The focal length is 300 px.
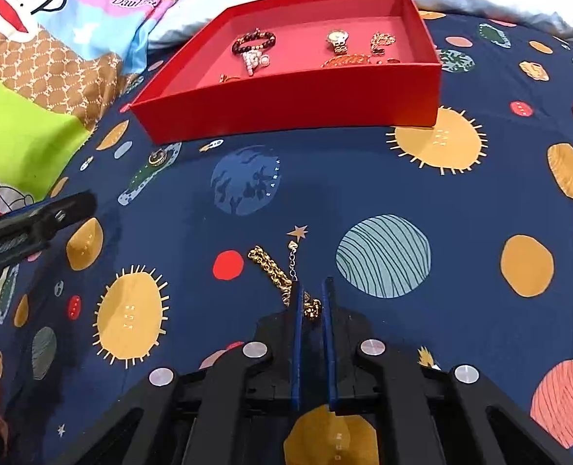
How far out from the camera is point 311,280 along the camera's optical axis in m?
0.16

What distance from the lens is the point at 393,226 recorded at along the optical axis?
6.20 inches

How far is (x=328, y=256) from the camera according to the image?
0.16m

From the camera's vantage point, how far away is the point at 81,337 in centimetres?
17.5

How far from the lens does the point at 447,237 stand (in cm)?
14.5

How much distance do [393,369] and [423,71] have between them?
6.46 inches

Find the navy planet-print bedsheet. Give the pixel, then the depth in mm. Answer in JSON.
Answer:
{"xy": [482, 200], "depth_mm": 148}

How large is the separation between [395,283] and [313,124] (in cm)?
12.7

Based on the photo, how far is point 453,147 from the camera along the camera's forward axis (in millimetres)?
172

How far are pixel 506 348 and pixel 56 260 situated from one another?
34.2 centimetres

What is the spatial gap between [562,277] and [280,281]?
6.24 inches

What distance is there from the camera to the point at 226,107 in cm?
20.7

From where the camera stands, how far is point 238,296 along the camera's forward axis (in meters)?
0.16

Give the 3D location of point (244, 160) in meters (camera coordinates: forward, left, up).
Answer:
(0.212, 0.031, 0.051)

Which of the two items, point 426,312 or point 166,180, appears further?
point 166,180

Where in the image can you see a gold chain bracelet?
[273,266]

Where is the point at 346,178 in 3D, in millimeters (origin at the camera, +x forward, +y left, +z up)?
(182, -37, 33)

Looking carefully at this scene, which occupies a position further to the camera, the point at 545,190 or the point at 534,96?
the point at 534,96

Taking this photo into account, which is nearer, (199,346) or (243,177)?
(199,346)
